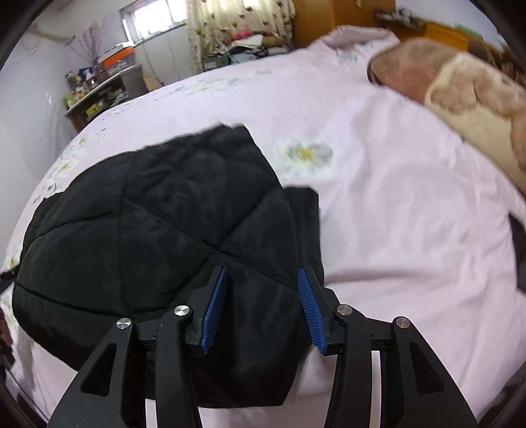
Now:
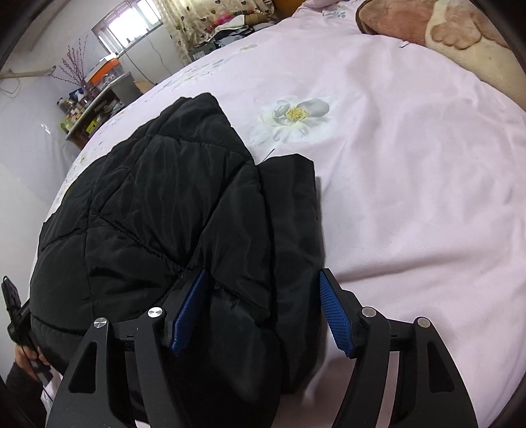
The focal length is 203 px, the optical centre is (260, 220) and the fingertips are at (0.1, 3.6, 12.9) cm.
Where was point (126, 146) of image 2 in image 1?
[167, 150]
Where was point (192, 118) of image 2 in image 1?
[232, 143]
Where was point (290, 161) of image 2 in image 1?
[306, 193]
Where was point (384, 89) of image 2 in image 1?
[378, 144]
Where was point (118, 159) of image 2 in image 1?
[159, 159]
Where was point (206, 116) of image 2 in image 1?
[243, 144]
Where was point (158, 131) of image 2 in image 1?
[202, 146]
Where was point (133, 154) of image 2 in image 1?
[176, 158]
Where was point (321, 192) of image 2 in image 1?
[320, 218]
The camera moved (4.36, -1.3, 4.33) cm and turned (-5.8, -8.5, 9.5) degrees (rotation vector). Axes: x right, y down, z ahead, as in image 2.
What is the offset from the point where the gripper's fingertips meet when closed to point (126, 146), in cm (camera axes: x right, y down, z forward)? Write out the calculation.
In image 1: (167, 150)
Lens distortion: too large to triangulate
Depth by eye ≈ 14.3 cm
Right of the camera ≈ -12.0 cm
Down from the camera ≈ -6.6 cm
Offset = (right, down, depth) - fingertips = (-12.0, -6.6, 14.3) - (0.1, 3.6, 12.9) = (-12.1, -10.2, 1.4) cm
Would closing now pinch that exact spot? no
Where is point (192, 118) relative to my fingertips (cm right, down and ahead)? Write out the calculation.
In image 1: (232, 143)
Lens distortion: too large to triangulate
Depth by eye ≈ 13.9 cm
Right of the camera ≈ -5.4 cm
Down from the camera ≈ -8.0 cm
Offset = (right, down, depth) - fingertips = (-5.4, -8.0, 13.9) - (0.1, 3.6, 12.9) = (-5.5, -11.6, 1.0) cm
Would closing now pinch that exact spot? no
